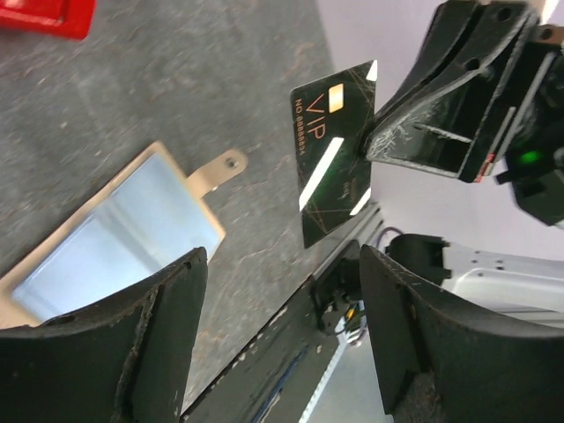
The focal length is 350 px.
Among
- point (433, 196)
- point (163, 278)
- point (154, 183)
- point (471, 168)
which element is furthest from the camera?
point (433, 196)

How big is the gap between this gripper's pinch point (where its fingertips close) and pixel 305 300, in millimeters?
297

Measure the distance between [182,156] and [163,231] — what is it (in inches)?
2.91

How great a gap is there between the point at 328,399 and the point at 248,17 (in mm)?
497

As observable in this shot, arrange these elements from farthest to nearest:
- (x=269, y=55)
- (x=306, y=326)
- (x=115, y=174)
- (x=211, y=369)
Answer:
(x=269, y=55), (x=306, y=326), (x=211, y=369), (x=115, y=174)

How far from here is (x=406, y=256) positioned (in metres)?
0.451

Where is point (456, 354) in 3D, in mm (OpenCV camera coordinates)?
(31, 26, 63)

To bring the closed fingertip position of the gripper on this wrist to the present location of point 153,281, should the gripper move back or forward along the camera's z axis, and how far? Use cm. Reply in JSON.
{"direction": "back", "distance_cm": 4.5}

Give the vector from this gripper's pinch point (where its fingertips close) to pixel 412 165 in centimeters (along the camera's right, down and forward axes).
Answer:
(7.4, -4.7, 4.9)

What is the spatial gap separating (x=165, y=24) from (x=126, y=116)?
112 millimetres

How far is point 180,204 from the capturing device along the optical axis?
0.282 m

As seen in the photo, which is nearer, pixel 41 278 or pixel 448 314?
pixel 448 314

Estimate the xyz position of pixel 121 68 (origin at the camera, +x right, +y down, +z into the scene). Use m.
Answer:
(-0.126, -0.110, 0.260)

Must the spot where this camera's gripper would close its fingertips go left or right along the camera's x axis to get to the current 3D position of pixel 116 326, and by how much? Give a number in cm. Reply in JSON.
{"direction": "left", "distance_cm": 3.3}

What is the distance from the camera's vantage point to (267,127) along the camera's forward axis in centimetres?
43.0

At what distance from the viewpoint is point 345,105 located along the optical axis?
0.157m

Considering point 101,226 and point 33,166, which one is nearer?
point 33,166

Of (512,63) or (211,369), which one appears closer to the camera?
(512,63)

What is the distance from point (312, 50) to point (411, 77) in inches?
18.21

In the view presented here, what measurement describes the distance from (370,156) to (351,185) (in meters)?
0.018

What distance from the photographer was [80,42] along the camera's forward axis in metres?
0.236

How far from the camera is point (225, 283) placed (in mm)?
318

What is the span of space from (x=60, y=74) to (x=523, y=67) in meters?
0.286

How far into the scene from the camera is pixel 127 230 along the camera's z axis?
23.5 cm

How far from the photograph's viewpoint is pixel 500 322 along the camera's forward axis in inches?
2.88

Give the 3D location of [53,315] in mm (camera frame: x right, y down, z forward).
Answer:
(-130, 57, 189)

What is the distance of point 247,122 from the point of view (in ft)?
1.293
